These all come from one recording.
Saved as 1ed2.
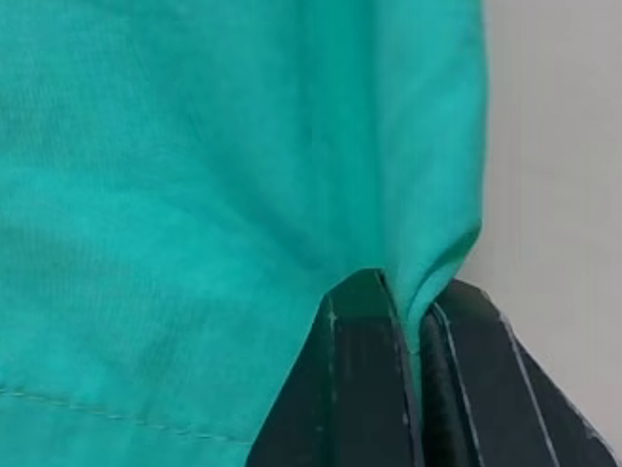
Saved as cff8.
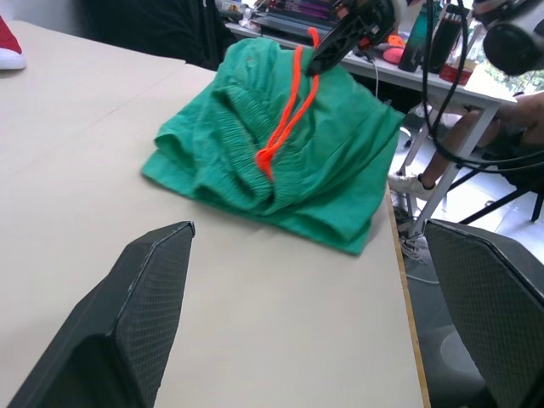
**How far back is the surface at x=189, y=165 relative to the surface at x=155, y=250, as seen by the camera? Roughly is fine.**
27 cm.

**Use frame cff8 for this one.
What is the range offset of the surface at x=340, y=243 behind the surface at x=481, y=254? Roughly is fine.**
23 cm.

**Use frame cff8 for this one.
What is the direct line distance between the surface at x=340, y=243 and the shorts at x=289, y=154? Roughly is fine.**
10 cm.

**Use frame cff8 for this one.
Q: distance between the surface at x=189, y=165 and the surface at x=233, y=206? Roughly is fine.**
7 cm.

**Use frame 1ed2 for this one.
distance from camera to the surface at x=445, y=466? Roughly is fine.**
7 cm.

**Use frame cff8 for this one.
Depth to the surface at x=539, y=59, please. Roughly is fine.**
33 cm.

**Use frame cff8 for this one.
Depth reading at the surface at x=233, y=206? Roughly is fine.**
32 cm.

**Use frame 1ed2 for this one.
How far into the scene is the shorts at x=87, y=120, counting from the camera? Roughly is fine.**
10 cm.

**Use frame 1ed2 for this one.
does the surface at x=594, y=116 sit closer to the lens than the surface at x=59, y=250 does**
No.

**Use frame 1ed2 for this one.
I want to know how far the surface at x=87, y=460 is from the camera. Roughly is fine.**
9 cm.

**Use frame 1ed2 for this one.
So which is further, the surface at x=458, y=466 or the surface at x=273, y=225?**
The surface at x=273, y=225.

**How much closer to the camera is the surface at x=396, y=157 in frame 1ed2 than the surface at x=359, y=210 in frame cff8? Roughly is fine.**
24 cm.

